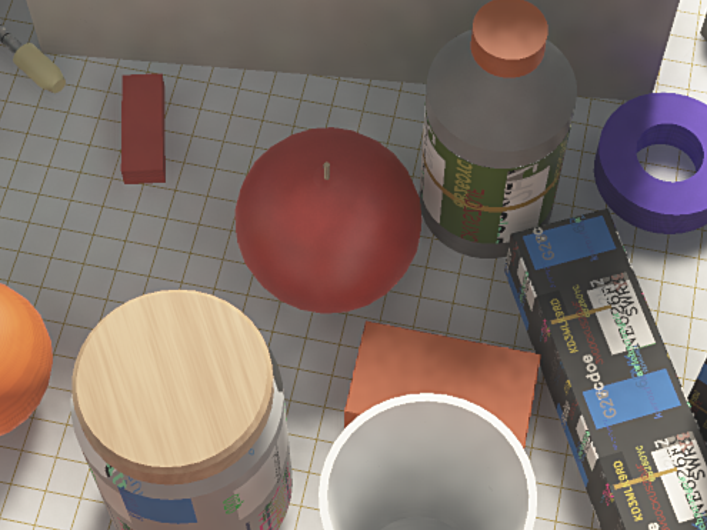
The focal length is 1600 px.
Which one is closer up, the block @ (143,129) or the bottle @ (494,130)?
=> bottle
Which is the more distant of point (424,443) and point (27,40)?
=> point (27,40)
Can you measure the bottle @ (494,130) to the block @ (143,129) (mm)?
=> 190
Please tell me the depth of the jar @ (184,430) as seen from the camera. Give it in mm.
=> 575
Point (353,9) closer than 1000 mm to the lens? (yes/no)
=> Yes
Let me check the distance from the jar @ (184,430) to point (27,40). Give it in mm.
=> 298
